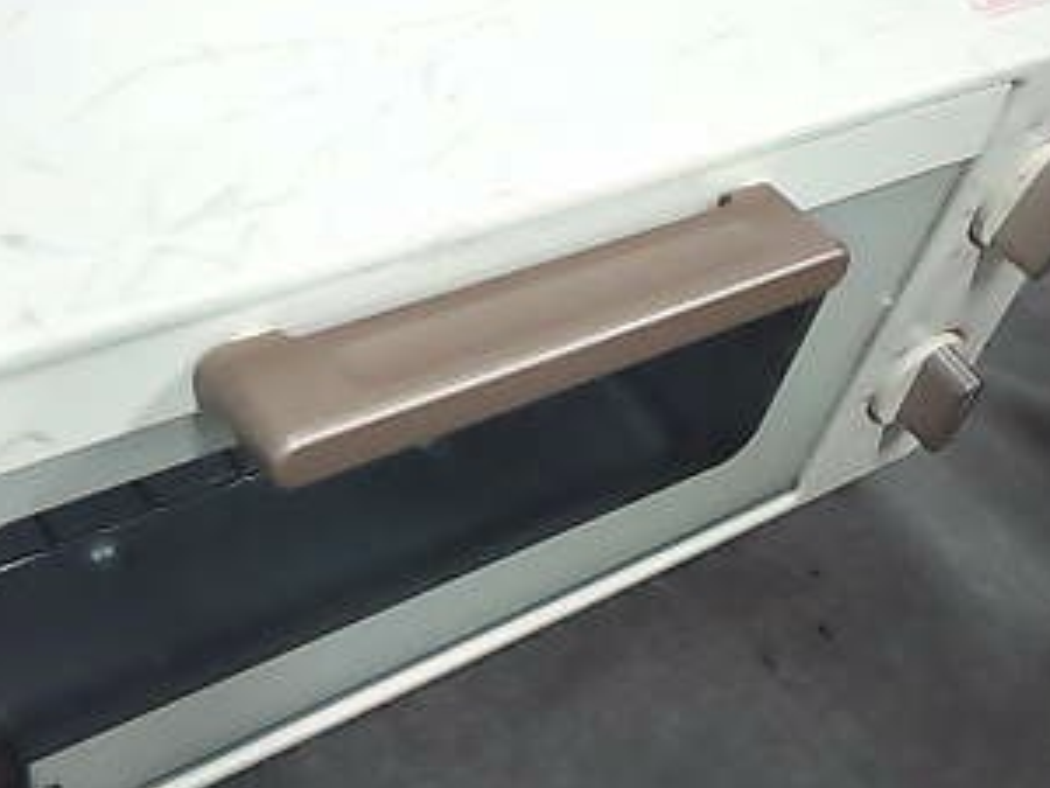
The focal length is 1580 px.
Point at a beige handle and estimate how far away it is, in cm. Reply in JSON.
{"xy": [351, 394], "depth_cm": 26.7}
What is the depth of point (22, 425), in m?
0.254
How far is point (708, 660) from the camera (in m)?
0.489
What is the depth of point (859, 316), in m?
0.433
